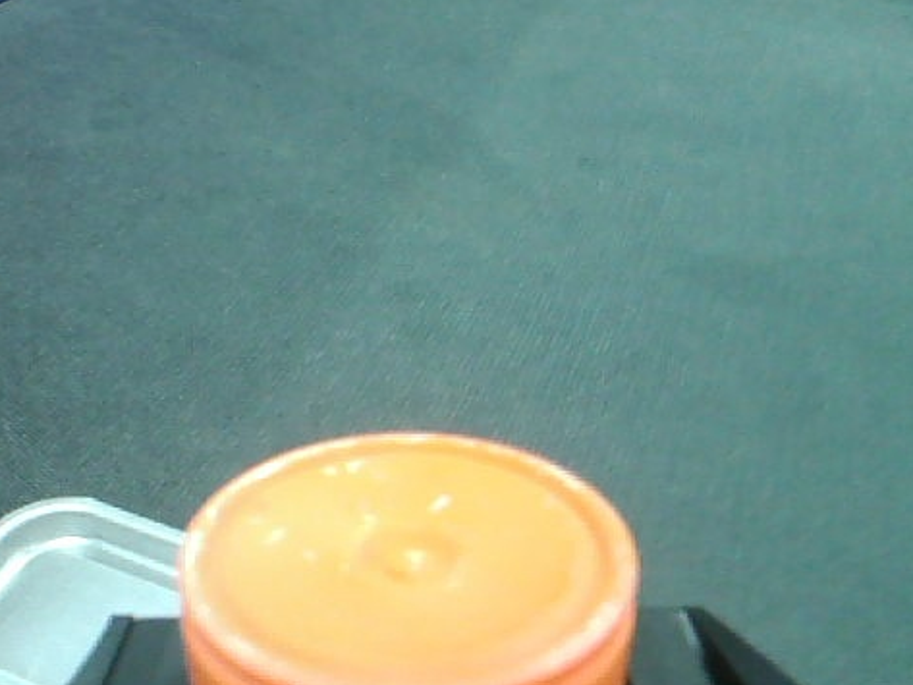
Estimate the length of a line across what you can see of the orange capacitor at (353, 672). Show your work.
Real span ≈ 3.8 cm
Endpoints: (192, 672), (626, 672)
Apparent span = 626 − 192 = 434 px
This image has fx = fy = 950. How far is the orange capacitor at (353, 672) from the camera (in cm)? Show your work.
Depth = focal length × real span ÷ apparent span = 950 × 3.8 ÷ 434 = 8.3 cm
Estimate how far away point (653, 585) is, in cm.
24.6
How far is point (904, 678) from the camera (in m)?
0.230
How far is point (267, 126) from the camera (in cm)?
43.9
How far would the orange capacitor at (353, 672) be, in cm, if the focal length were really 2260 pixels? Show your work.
Depth = focal length × real span ÷ apparent span = 2260 × 3.8 ÷ 434 = 19.8 cm
